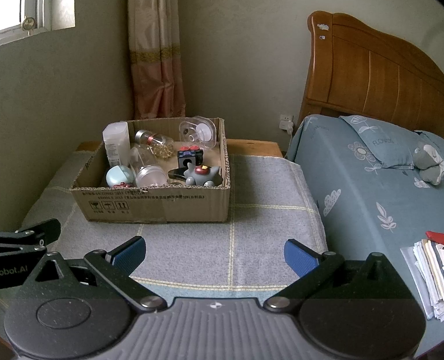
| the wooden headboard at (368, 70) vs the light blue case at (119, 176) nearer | the light blue case |
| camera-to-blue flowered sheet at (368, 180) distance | 652mm |
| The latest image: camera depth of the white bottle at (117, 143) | 368mm |
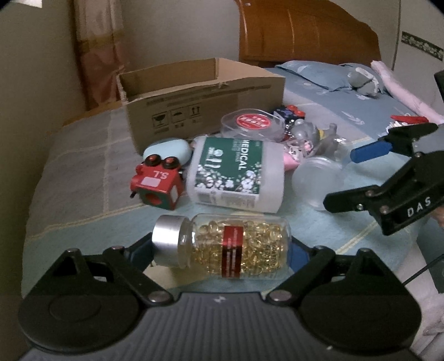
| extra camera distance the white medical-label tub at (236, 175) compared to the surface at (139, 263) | 64mm |
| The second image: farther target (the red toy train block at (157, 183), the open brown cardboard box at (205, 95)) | the open brown cardboard box |
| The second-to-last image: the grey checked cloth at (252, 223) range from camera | 349mm |
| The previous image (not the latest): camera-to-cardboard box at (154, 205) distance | 306mm |
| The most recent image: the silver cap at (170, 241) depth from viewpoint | 123mm |
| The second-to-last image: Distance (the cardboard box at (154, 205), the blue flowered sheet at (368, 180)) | 721mm |
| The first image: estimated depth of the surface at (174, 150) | 474mm |
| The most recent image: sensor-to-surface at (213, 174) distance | 172mm |
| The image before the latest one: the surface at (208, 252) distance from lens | 301mm |
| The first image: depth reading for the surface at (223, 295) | 253mm |
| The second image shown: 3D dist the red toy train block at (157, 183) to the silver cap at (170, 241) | 76mm |
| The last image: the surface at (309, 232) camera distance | 177mm |
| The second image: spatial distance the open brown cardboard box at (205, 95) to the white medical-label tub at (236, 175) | 137mm |
